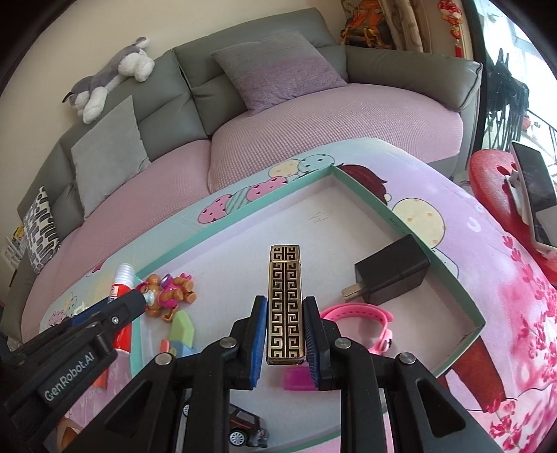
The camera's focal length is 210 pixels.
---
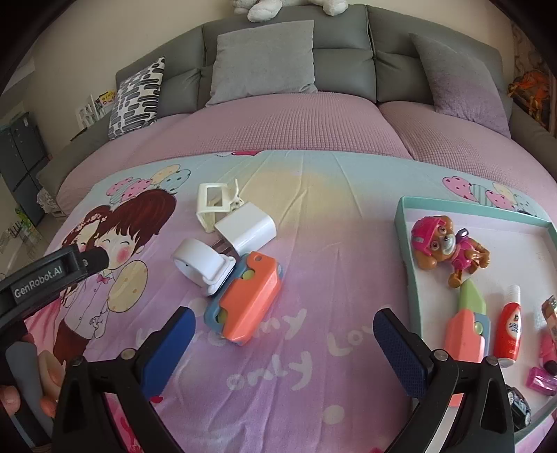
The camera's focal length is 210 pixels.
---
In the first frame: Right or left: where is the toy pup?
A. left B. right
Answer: A
